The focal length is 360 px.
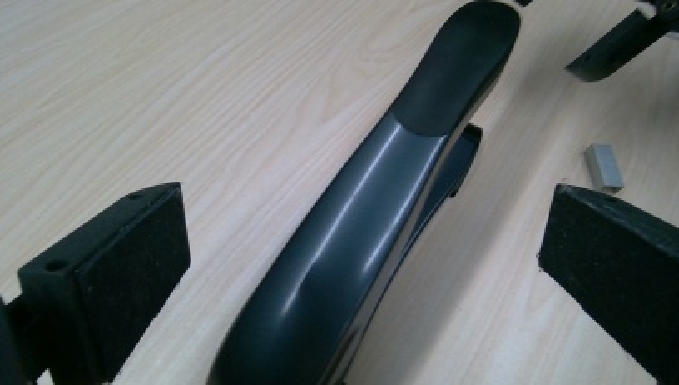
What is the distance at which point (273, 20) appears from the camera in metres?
0.331

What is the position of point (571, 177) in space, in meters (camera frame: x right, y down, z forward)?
(0.156, -0.010, 0.242)

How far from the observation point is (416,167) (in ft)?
0.453

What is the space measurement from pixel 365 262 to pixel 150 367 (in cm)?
13.9

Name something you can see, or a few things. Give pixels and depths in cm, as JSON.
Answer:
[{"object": "stapler", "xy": [378, 214], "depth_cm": 13.1}]

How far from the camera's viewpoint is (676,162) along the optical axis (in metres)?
0.248

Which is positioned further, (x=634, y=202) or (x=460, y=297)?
(x=634, y=202)

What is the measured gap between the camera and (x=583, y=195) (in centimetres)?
8.1

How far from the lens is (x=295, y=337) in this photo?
0.383ft

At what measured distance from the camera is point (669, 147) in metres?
0.255

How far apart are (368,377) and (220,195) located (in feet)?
0.464

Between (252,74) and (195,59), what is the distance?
0.177ft

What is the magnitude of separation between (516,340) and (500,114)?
0.531ft

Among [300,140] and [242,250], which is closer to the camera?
[242,250]

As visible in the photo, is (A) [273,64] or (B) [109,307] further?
(A) [273,64]

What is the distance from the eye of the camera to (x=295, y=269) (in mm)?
124

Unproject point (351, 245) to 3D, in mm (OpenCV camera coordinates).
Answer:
(4, 19, 127)

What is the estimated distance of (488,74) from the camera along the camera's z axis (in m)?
0.155
